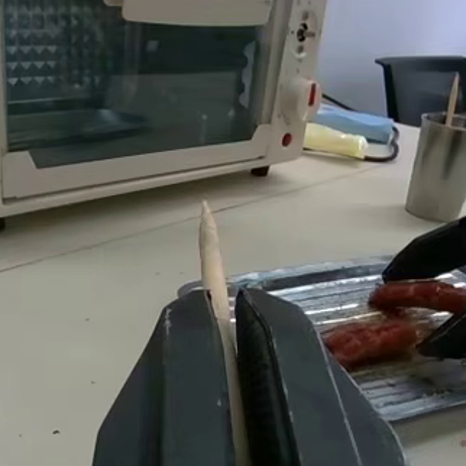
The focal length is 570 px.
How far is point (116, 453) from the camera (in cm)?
6.5
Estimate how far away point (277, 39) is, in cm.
48.2
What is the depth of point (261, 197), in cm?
52.9
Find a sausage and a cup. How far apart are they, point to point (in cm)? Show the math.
Sausage: pixel (359, 345), depth: about 28.6 cm
Cup: pixel (449, 155), depth: about 49.1 cm
Offset across the image: about 19.8 cm
Depth offset = 49.1 - 28.6 = 20.5 cm
Straight-line distance = sqrt(offset across the image^2 + depth offset^2) = sqrt(19.8^2 + 20.5^2) = 28.5 cm
